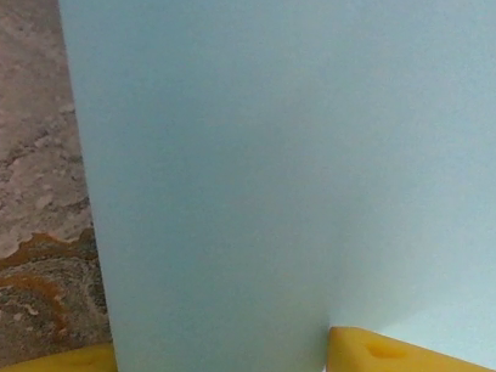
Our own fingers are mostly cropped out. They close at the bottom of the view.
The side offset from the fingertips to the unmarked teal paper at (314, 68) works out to 13 mm right.
